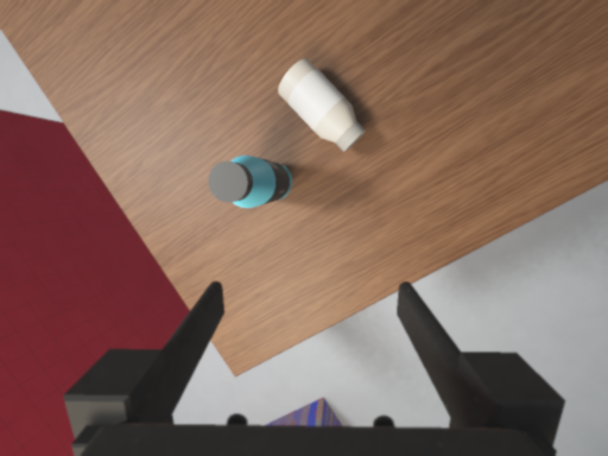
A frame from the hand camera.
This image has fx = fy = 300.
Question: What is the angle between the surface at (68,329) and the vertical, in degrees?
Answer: 0°.

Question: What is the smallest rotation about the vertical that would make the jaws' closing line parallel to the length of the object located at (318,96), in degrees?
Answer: 46°.

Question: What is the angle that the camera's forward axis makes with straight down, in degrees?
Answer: 12°.

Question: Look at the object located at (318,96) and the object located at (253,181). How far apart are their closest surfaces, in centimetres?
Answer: 5 cm.

